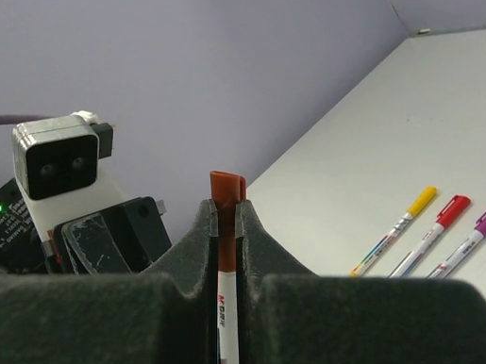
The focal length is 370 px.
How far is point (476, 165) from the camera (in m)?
0.41
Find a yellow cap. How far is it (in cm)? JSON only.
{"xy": [428, 193], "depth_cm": 42.1}
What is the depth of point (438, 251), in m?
0.37
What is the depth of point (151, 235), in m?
0.22
